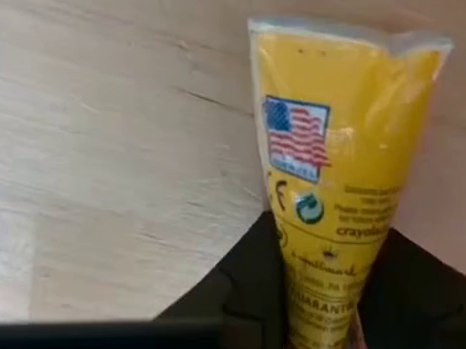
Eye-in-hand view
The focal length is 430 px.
What's the planar correction from the current tool axis to the small yellow crayon packet located at x=343, y=147? Answer in a sentence. -> Move the gripper 0.0 cm right and 3.1 cm up.
